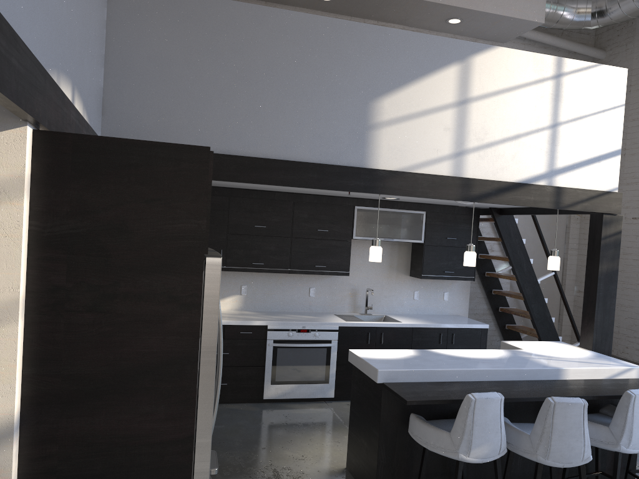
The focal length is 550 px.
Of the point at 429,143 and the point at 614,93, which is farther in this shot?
the point at 614,93

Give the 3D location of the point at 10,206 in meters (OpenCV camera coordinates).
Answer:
(-1.04, -0.14, 1.86)

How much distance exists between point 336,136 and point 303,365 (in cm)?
274

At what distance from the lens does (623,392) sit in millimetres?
3954

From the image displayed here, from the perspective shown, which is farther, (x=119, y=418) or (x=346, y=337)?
(x=346, y=337)

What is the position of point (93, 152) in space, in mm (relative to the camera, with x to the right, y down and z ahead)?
(-814, -344, 1991)

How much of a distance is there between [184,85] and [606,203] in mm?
3716

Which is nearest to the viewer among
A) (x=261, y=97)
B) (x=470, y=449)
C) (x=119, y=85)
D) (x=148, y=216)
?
(x=148, y=216)

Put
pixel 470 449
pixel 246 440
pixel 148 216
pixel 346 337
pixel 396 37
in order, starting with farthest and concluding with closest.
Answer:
pixel 346 337 → pixel 246 440 → pixel 396 37 → pixel 470 449 → pixel 148 216

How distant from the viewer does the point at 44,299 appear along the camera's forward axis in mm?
1973

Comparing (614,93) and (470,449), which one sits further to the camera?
(614,93)

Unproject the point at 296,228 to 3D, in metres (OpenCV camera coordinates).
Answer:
(-0.26, -0.22, 6.23)

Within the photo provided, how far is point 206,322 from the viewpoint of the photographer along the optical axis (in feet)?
7.04

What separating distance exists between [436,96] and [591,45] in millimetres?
4981

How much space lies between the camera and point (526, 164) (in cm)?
470

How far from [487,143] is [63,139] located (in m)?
3.52

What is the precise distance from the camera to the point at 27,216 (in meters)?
1.93

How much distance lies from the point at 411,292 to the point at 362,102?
3.33m

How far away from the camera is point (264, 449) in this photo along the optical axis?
15.4ft

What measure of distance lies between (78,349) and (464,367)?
285 cm

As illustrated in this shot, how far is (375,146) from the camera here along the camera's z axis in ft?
14.2

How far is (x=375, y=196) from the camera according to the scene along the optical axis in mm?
6021

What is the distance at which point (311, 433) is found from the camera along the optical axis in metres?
5.14
